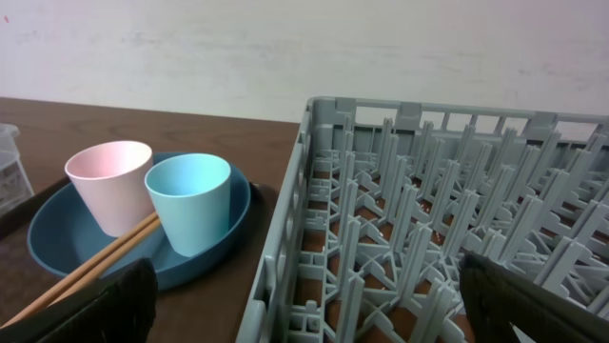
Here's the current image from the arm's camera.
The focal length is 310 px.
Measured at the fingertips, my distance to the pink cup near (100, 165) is 31.0 cm.
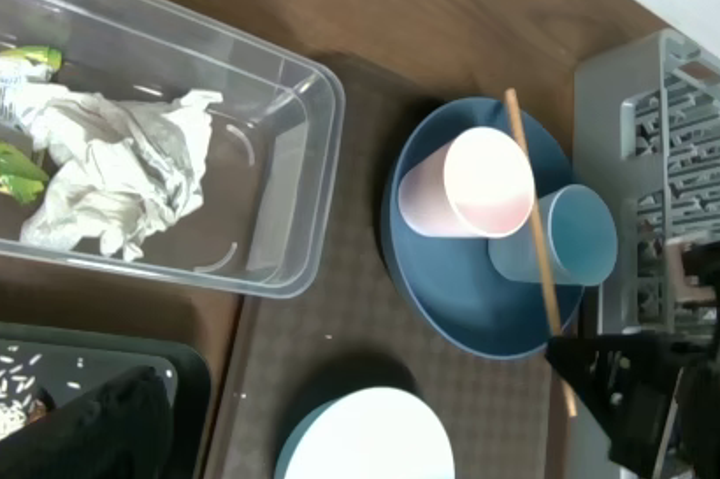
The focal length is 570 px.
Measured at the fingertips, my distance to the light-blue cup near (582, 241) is 37.8 cm.
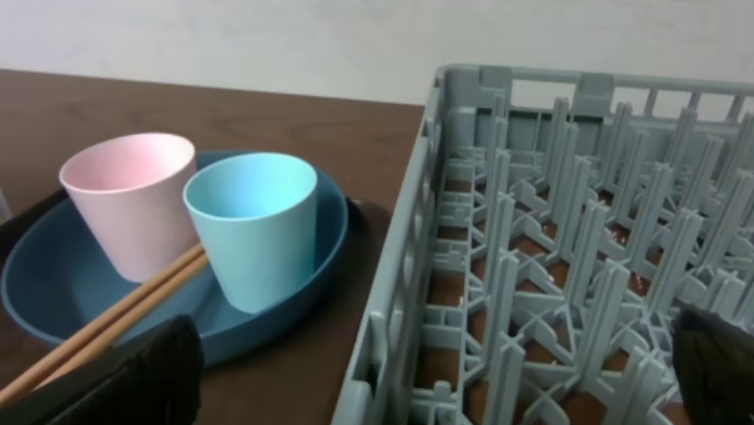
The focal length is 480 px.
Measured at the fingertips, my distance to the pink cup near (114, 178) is 30.9 cm.
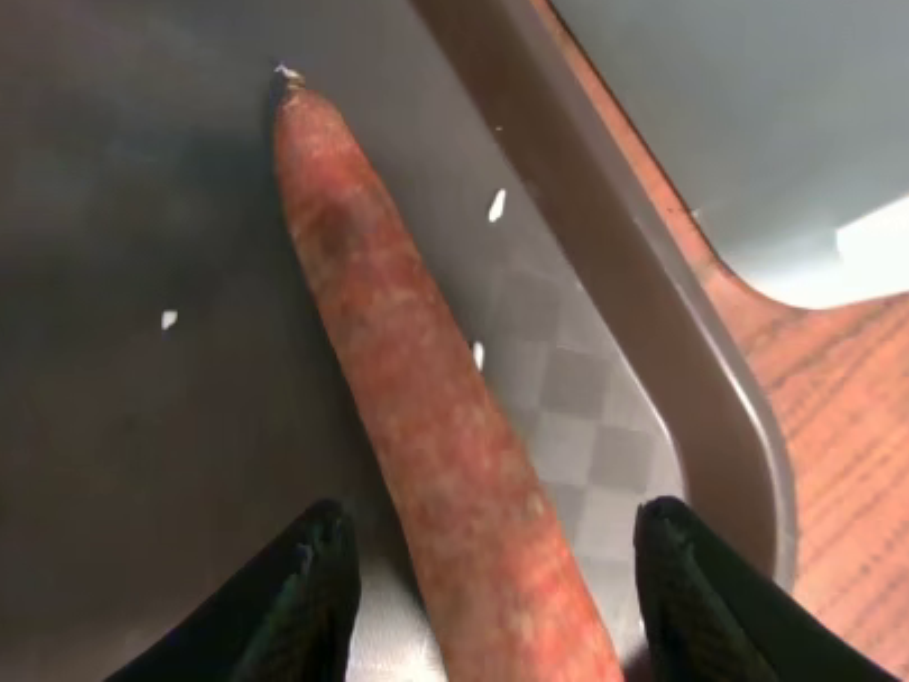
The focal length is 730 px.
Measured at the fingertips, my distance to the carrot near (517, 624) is 2.5 cm.
